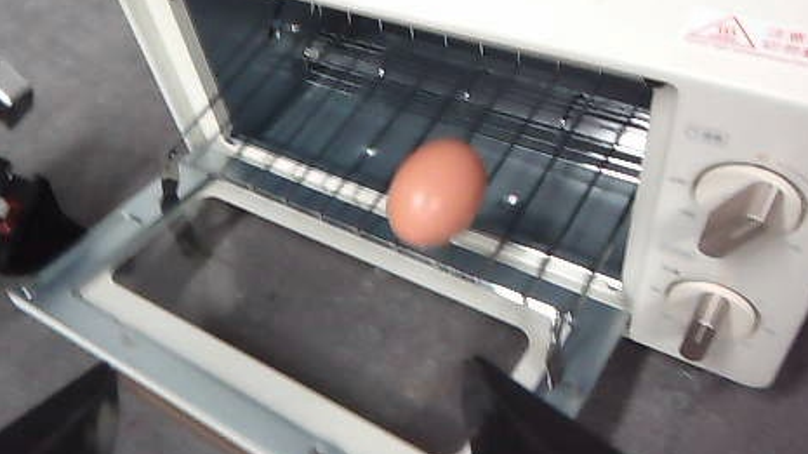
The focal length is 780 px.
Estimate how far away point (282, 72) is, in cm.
55.5
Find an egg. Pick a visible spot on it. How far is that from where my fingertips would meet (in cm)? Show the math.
Where the fingertips would meet: at (294, 386), depth ≈ 12.3 cm
Egg: at (435, 199), depth ≈ 37.3 cm
Forward = object depth - fingertip depth = 37.3 - 12.3 = 25.0 cm
Right of the fingertips ≈ 6.9 cm
Down from the fingertips ≈ -2.9 cm
Total distance = √(forward² + right² + down²) = √(25.0² + 6.9² + (-2.9)²) = 26.1 cm
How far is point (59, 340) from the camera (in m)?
0.501
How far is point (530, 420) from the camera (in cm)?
9.8
